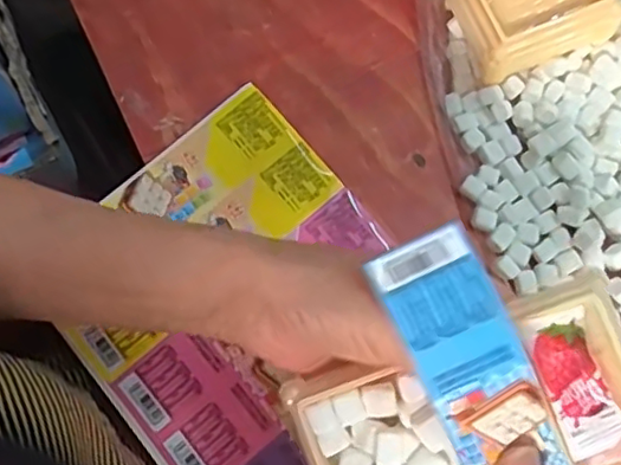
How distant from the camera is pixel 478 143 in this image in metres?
0.405

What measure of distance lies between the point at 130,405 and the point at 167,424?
0.077 feet

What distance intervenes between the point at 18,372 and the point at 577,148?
12.42 inches

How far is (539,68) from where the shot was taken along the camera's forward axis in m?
0.404

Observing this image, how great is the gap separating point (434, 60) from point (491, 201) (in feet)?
0.310

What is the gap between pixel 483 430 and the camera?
0.843ft

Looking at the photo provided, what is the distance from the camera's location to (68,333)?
1.243 ft

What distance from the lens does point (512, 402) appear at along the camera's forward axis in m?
0.252

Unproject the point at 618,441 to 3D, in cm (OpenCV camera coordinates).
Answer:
(11.8, 8.0, 26.6)

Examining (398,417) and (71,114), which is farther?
(71,114)

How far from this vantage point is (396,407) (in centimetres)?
27.7

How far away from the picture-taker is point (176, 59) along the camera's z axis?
0.414m

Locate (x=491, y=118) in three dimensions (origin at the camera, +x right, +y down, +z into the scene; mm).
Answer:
(107, -68, 404)

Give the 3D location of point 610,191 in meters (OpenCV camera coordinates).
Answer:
(0.175, -0.024, 0.398)

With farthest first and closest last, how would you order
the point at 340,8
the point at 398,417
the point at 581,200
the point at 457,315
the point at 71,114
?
1. the point at 71,114
2. the point at 340,8
3. the point at 581,200
4. the point at 398,417
5. the point at 457,315

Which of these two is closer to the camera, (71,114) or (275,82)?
(275,82)

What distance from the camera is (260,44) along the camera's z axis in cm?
41.6

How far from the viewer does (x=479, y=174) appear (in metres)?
0.401

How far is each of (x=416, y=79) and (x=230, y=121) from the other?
11.7 cm

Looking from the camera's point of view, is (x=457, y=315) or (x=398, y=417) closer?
(x=457, y=315)

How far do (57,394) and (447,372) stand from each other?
0.552 feet

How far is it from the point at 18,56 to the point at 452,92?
30.1 centimetres

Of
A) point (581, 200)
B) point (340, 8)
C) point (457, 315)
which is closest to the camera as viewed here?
point (457, 315)
